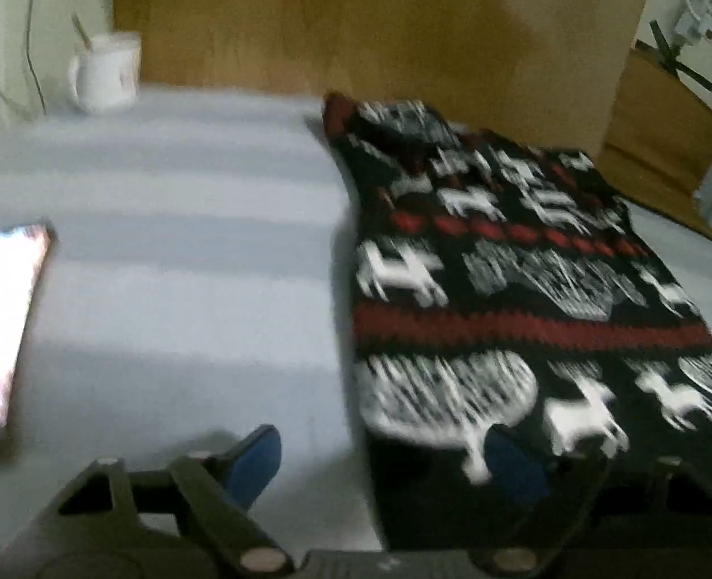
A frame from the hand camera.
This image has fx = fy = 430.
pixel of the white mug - (106, 71)
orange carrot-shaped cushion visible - 0
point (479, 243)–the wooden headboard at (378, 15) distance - 39 centimetres
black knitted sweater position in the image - (522, 296)
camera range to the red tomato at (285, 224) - not in view
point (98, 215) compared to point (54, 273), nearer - point (54, 273)
